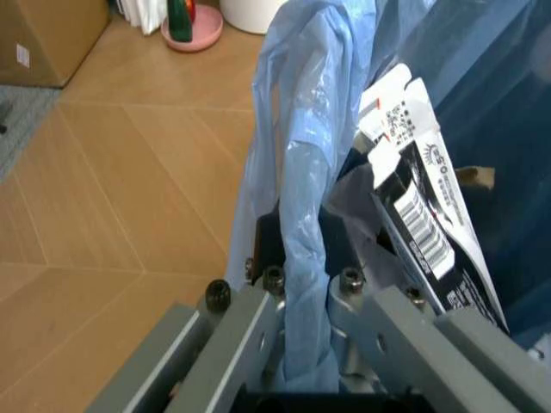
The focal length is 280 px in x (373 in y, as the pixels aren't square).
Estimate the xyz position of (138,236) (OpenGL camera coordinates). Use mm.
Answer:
(-292, -44, -602)

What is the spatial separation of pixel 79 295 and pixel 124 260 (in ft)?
0.297

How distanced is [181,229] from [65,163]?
355 mm

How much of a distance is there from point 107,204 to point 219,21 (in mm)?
632

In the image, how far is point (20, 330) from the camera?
508 millimetres

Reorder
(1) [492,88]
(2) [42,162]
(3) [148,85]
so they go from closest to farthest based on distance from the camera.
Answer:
(1) [492,88] < (2) [42,162] < (3) [148,85]

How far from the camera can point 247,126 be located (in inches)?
30.35

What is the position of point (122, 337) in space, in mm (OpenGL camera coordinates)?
(-273, -174, -504)

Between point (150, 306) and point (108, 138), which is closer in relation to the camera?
point (150, 306)

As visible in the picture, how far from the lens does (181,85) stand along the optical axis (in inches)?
33.51

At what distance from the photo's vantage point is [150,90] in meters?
0.837

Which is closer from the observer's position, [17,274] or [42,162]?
[17,274]

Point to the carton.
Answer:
[422, 197]

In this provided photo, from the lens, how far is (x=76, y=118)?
0.778 meters

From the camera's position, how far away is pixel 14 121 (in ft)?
2.520

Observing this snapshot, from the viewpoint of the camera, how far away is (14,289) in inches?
21.45

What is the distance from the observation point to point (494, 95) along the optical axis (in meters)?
0.191

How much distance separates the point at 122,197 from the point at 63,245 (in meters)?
0.137
